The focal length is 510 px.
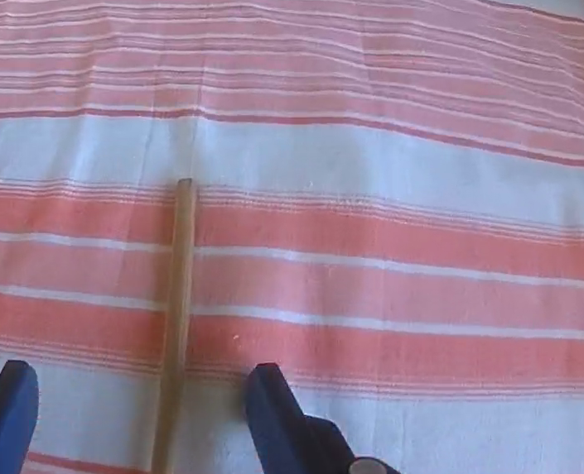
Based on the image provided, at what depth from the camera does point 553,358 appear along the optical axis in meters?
0.142

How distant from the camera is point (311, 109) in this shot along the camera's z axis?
164 mm

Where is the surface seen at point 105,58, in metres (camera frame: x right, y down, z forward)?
(-0.064, -0.065, 0.165)

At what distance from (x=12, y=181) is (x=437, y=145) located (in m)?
0.140

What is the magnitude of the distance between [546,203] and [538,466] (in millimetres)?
84

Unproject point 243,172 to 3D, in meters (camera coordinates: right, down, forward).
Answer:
(-0.014, -0.019, 0.152)

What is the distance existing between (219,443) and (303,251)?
0.187 feet

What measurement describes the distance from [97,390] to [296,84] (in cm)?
11.5

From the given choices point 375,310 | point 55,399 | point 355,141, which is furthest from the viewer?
point 355,141

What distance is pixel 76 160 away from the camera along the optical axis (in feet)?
0.485

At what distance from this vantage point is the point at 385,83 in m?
0.172

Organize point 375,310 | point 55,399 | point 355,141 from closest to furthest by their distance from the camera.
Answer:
1. point 55,399
2. point 375,310
3. point 355,141

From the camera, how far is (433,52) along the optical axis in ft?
0.595

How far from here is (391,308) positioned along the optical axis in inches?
5.57

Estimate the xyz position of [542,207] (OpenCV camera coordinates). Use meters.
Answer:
(0.088, -0.010, 0.162)

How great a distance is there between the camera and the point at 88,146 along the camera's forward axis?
15.0cm

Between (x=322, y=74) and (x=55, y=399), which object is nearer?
(x=55, y=399)

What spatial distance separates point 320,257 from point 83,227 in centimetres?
7.0

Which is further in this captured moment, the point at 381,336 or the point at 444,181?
the point at 444,181

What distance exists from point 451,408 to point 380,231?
0.055m

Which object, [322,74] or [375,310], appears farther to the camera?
[322,74]

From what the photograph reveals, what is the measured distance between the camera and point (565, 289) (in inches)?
5.97

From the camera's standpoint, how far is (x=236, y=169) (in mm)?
152
